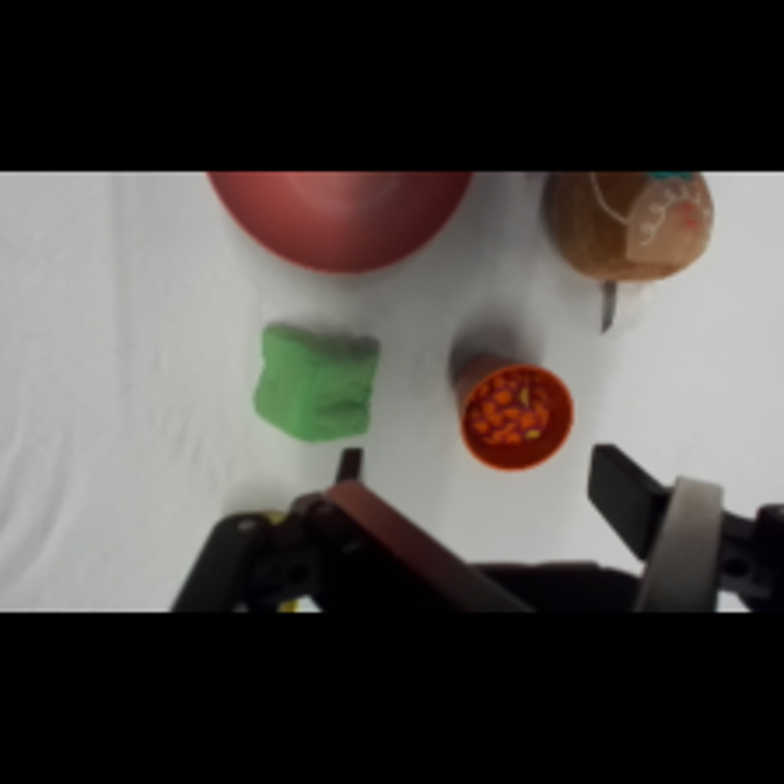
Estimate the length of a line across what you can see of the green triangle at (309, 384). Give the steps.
Actual size ≈ 9.0 cm
Opposite edges: (260, 377), (367, 393)
Apparent size = √((367 - 260)² + (393 - 377)²) = 108 px
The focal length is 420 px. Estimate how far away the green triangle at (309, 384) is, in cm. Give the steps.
Distance = focal length × actual size / apparent size = 420 × 9.0 / 108 = 35.0 cm
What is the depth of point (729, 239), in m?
0.349
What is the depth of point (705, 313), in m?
0.367
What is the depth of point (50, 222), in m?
0.318
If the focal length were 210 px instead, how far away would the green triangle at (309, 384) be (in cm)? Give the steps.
Distance = focal length × actual size / apparent size = 210 × 9.0 / 108 = 17.5 cm
